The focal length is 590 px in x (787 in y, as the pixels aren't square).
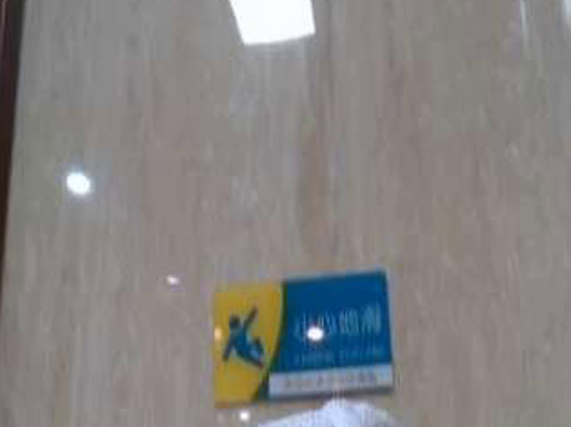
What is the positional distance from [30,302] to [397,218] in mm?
263

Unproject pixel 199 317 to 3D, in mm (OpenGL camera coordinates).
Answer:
(-58, -53, -406)

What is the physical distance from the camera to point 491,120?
41.0cm

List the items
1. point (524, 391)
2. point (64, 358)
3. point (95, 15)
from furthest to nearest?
1. point (95, 15)
2. point (64, 358)
3. point (524, 391)

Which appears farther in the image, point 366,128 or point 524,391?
point 366,128

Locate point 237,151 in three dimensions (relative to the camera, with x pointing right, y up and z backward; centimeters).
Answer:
(-3.4, 3.3, -43.6)

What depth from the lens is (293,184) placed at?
16.60 inches

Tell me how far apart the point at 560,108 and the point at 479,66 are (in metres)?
0.060

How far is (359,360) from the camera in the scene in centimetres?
37.9

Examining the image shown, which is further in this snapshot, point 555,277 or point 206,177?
point 206,177

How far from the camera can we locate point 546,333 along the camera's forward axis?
0.365 meters

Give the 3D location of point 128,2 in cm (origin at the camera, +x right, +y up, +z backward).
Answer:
(-12.2, 12.3, -48.5)

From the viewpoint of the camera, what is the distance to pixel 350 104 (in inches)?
17.00

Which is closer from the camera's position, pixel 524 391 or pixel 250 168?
pixel 524 391

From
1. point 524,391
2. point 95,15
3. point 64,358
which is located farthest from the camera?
point 95,15

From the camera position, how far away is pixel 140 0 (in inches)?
19.05

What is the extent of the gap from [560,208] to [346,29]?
0.592 ft

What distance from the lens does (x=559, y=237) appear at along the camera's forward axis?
380 mm

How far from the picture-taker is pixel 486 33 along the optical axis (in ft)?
1.408

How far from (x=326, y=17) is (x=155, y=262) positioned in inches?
7.29

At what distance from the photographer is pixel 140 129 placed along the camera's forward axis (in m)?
0.454

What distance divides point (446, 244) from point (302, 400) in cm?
12.3

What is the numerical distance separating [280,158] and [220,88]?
65mm
